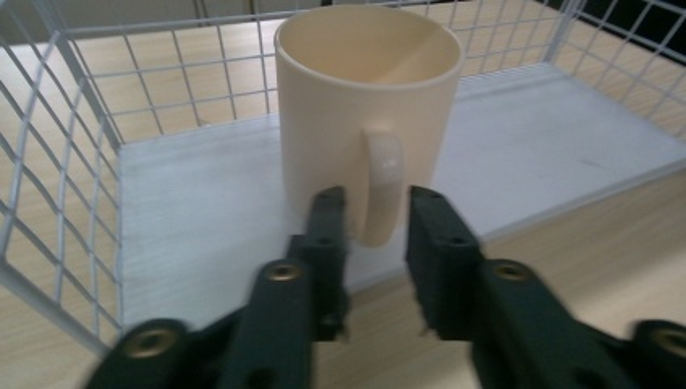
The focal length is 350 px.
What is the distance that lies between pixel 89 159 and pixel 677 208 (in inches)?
16.06

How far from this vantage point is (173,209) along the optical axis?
19.6 cm

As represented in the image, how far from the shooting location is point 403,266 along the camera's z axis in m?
0.180

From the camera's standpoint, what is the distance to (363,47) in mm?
186

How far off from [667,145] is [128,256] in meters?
0.372

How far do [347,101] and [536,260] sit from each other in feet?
0.517

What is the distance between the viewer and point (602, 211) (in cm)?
23.6

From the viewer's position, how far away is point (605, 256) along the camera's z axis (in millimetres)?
209

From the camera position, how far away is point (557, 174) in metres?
0.234

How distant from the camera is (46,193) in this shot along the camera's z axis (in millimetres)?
122

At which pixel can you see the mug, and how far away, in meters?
(364, 104), 0.115 meters

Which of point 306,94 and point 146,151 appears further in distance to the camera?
point 146,151

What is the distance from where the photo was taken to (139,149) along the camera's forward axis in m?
0.229

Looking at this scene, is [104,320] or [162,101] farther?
[162,101]

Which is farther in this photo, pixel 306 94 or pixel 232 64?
pixel 232 64

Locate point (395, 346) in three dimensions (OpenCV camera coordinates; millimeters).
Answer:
(25, 71, 165)

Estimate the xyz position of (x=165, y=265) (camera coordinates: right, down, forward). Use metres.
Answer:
(-0.087, 0.034, 0.172)

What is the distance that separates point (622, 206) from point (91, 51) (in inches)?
18.82
